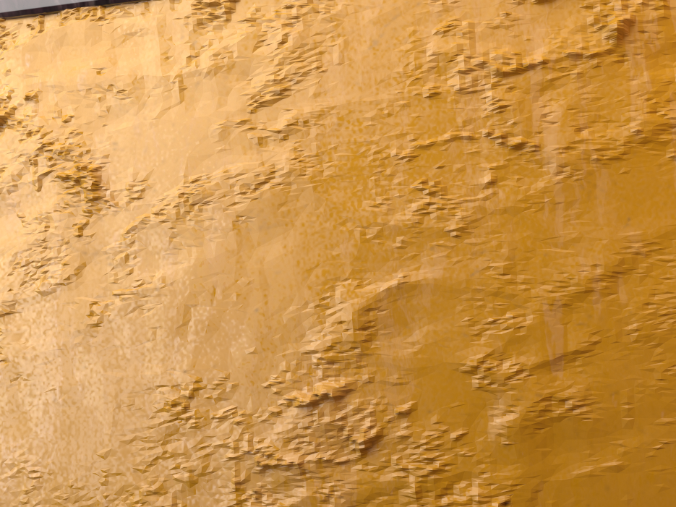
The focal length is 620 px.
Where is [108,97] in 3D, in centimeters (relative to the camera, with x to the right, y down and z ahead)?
(-38, -26, 118)

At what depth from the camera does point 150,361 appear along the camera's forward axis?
1110 millimetres

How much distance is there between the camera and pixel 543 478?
2.90 feet

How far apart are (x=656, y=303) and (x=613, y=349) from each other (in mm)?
96

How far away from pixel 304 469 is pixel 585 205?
0.60 m

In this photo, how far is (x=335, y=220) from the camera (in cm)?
103

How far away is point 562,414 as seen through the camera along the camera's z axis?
0.88 m

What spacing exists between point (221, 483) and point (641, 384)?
690 mm

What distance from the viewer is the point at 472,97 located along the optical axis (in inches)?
38.7

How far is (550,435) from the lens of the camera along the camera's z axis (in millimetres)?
888

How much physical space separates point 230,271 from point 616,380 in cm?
65

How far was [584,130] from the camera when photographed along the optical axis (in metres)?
0.92

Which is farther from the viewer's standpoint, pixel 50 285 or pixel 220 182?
pixel 50 285

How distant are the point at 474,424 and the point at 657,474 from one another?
292 millimetres

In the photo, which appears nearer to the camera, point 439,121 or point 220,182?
point 439,121

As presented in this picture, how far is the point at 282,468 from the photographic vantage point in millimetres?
1012

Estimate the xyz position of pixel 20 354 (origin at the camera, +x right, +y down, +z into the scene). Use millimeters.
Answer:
(-515, 175, 1181)

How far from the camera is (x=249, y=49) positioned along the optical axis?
1.11 meters

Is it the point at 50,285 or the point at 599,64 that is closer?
the point at 599,64

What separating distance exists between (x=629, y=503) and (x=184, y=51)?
103cm

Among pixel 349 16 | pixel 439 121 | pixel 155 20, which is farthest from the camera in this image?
pixel 155 20

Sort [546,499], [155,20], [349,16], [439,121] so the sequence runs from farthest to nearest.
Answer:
1. [155,20]
2. [349,16]
3. [439,121]
4. [546,499]

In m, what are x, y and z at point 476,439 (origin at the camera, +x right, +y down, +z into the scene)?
(0.21, 0.29, 0.92)
